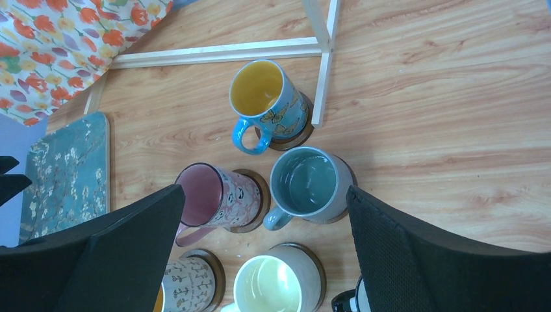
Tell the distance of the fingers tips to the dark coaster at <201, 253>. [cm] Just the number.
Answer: 39.0
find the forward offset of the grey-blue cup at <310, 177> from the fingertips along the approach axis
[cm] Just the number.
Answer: 17.2
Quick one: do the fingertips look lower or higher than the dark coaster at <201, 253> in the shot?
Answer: higher
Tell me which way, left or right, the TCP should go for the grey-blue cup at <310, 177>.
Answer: right
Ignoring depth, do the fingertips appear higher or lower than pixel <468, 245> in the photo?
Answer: higher
